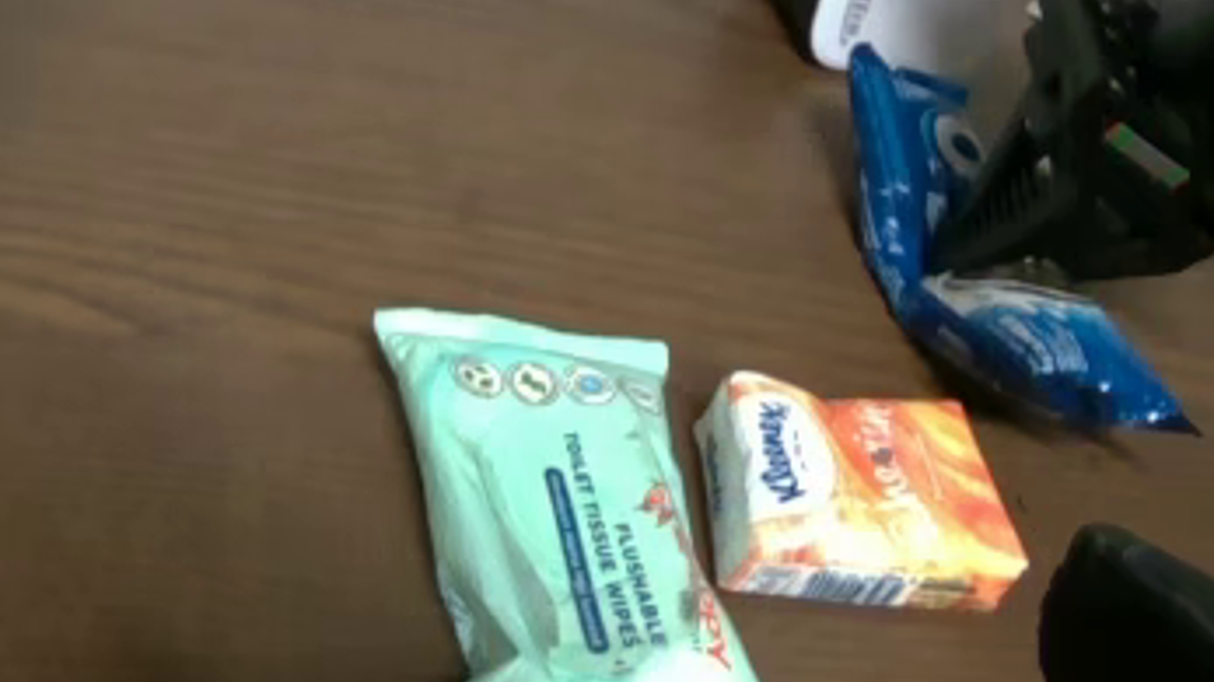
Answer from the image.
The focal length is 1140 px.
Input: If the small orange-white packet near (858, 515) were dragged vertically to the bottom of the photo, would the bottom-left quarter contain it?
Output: No.
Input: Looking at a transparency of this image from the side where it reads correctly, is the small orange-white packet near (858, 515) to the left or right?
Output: Right.
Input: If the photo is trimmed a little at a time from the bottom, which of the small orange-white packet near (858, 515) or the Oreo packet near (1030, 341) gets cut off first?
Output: The small orange-white packet.
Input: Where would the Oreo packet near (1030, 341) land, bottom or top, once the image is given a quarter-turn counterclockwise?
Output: Top.
